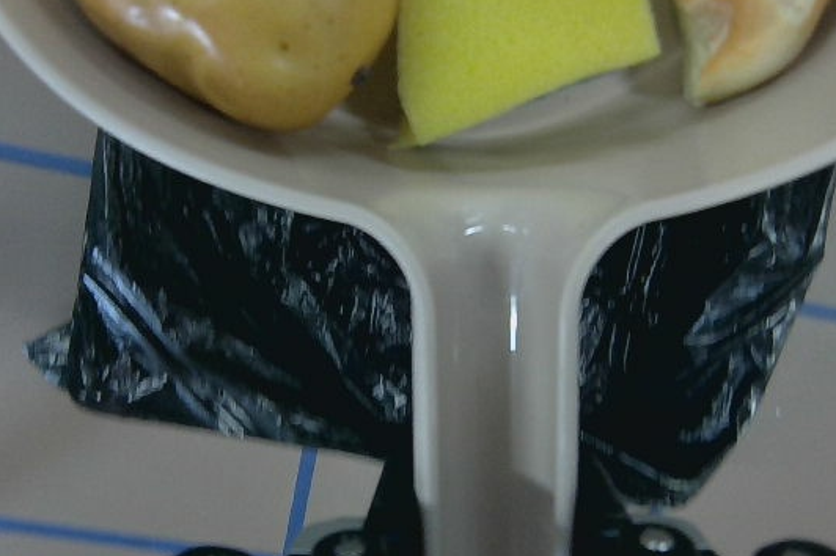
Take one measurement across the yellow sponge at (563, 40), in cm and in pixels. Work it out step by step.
True size ~ 6.0 cm
Edges: (398, 40), (657, 40)
Size in pixels = 657 - 398 = 259 px
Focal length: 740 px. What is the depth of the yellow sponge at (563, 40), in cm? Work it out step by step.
Distance from the camera = focal length * true size / size in pixels = 740 * 6.0 / 259 = 17.1 cm
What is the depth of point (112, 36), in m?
0.156
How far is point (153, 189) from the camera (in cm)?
32.8
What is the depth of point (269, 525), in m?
0.443
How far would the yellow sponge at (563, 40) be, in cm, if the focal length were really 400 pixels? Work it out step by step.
Distance from the camera = focal length * true size / size in pixels = 400 * 6.0 / 259 = 9.3 cm
